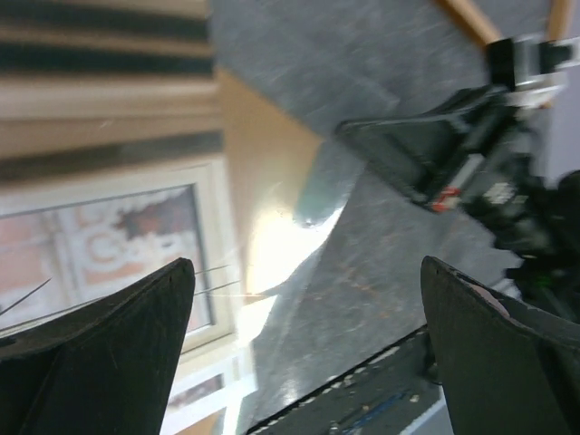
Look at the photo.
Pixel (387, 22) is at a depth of 14 inches.
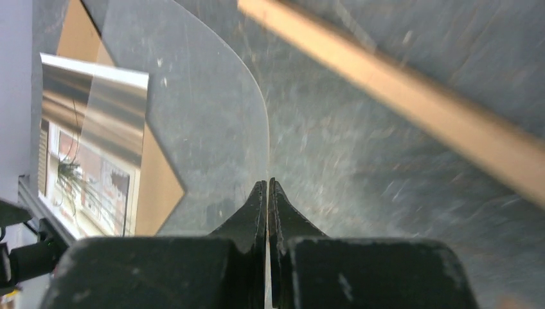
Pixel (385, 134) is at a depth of 7 inches.
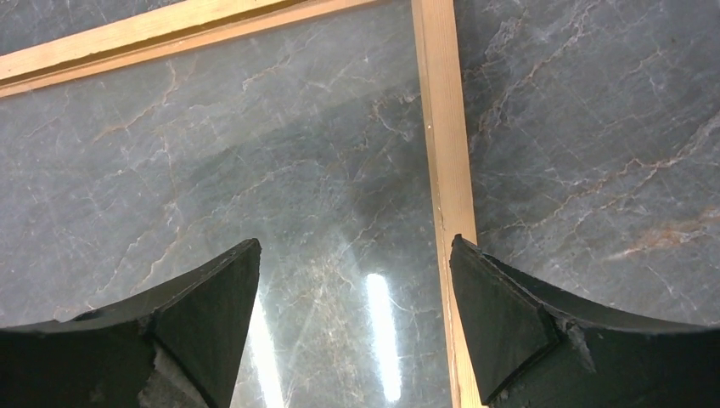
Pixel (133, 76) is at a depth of 9 inches.
